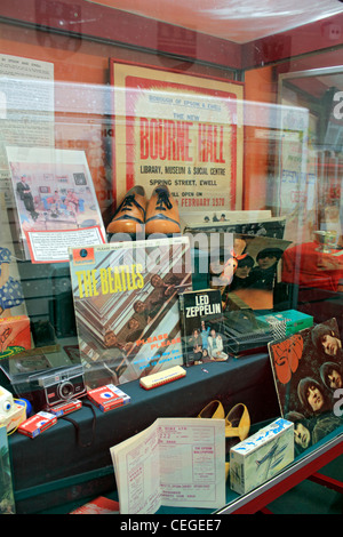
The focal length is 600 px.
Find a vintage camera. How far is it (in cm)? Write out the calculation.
Location: (57, 386)
Edge pixels: (32, 394), (82, 377)
Apparent size = √((82 − 32)² + (394 − 377)²) = 53 px
True size ≈ 11.3 cm
Distance = focal length × true size / apparent size = 600 × 11.3 / 53 = 127.9 cm
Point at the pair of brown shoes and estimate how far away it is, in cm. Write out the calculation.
Location: (146, 213)
Edge pixels: (112, 218), (177, 209)
Apparent size = √((177 − 112)² + (218 − 209)²) = 66 px
True size ≈ 18.6 cm
Distance = focal length × true size / apparent size = 600 × 18.6 / 66 = 169.1 cm
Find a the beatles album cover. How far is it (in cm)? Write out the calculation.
Location: (129, 307)
Edge pixels: (112, 383), (144, 241)
Apparent size = √((144 − 112)² + (383 − 241)²) = 146 px
True size ≈ 35.3 cm
Distance = focal length × true size / apparent size = 600 × 35.3 / 146 = 145.1 cm
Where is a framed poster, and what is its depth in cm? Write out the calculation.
Location: (177, 135)
Edge pixels: (110, 65), (240, 207)
Apparent size = √((240 − 110)² + (207 − 65)²) = 193 px
True size ≈ 59.8 cm
Distance = focal length × true size / apparent size = 600 × 59.8 / 193 = 185.9 cm
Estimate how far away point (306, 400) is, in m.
1.685
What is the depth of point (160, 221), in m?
1.654
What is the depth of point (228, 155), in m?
1.981
